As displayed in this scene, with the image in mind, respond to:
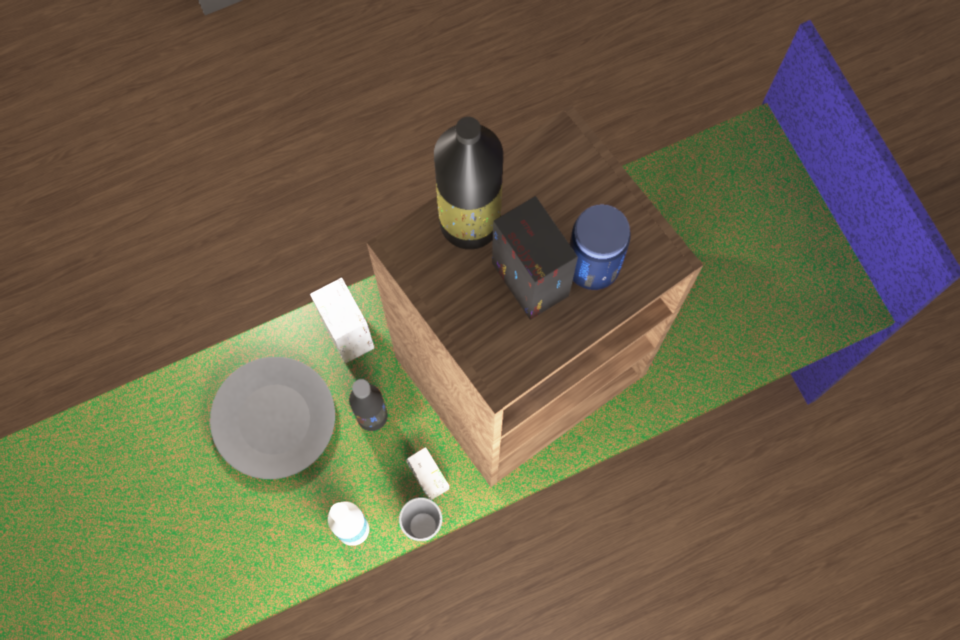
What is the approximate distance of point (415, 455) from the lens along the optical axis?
91.28 inches

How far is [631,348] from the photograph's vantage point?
218.9 cm

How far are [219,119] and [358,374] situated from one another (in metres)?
1.204

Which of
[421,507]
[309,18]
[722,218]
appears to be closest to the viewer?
[421,507]

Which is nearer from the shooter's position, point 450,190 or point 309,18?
point 450,190

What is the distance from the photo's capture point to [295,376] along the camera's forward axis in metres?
2.395

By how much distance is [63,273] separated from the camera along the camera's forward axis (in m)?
3.202

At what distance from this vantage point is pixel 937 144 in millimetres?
3304

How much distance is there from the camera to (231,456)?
7.690ft

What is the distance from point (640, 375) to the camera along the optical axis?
7.815 feet

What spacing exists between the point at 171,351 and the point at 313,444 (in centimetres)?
92.5

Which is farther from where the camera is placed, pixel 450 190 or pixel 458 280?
pixel 458 280

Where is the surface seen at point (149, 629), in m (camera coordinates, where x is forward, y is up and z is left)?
(2.275, -0.561, 0.599)

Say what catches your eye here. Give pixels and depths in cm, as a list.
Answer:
- jar [599,246]: 163.8 cm
- bottle [468,183]: 156.3 cm

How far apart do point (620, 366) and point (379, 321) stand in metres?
0.516

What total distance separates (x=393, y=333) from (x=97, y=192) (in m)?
1.407

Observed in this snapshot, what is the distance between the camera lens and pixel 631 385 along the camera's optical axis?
2.403 metres

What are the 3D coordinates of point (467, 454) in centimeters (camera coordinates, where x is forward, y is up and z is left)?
(235.0, -25.2, 2.3)
